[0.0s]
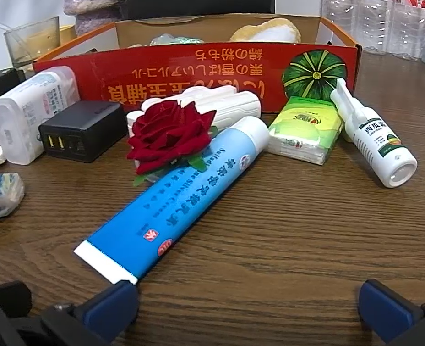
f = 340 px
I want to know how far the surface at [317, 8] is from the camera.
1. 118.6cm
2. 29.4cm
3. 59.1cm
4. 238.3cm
3
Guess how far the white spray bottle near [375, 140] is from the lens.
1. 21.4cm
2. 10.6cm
1
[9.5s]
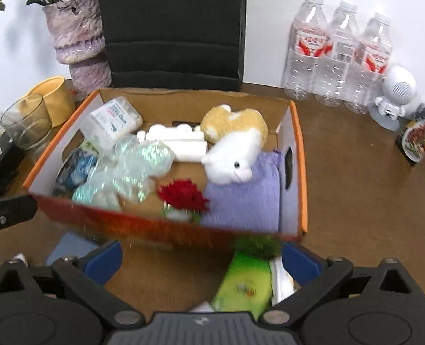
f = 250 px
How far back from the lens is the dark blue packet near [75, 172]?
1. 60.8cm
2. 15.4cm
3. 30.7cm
3
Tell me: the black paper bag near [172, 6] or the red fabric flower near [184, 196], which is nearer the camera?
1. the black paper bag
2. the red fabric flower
2
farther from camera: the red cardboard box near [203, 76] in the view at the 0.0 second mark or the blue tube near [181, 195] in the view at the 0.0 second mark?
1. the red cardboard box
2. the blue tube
1
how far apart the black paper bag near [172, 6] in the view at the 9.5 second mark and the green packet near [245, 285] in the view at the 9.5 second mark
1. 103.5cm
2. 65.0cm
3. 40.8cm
3
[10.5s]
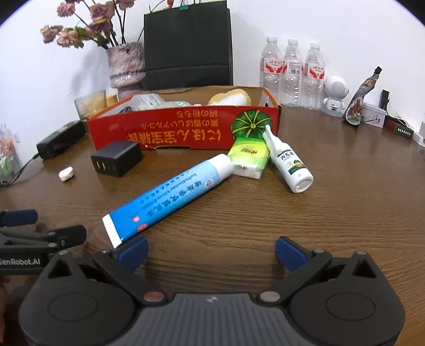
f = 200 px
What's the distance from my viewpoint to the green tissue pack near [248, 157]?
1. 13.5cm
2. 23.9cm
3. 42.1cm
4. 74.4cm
2
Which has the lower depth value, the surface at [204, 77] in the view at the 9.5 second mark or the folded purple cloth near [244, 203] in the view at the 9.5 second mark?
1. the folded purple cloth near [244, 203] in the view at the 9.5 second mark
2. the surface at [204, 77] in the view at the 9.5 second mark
1
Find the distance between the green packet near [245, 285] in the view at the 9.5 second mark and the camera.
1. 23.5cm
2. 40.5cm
1
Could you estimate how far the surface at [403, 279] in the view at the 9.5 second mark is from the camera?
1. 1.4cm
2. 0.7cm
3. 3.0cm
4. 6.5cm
4
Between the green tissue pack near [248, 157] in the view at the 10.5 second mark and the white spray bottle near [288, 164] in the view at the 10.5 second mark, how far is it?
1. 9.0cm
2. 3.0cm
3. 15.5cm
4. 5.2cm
4
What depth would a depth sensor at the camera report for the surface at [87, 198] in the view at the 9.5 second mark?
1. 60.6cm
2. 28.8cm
2
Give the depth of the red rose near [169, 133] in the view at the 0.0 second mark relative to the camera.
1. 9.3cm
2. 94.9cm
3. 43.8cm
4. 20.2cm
4
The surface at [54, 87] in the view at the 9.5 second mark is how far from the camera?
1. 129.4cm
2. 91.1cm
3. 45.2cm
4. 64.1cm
3
